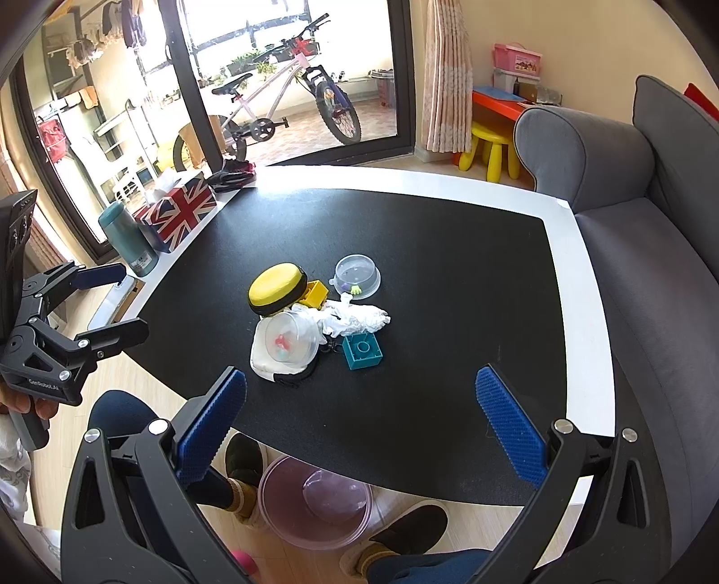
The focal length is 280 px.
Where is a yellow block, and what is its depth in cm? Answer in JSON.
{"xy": [315, 292], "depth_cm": 32.2}
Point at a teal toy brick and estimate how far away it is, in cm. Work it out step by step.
Position in the image: (363, 351)
Edges: (356, 334), (367, 367)
Span in pixels = √((367 - 356)² + (367 - 334)²) = 35 px
True span ≈ 3.6 cm
Distance from the camera = focal length × true span / span in pixels = 280 × 3.6 / 35 = 28.8 cm
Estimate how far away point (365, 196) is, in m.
0.483
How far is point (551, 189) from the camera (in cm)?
48.0
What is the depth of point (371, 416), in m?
0.252
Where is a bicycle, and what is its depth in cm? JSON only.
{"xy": [263, 130], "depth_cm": 136.6}
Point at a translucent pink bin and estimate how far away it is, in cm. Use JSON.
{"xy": [314, 500], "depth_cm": 52.7}
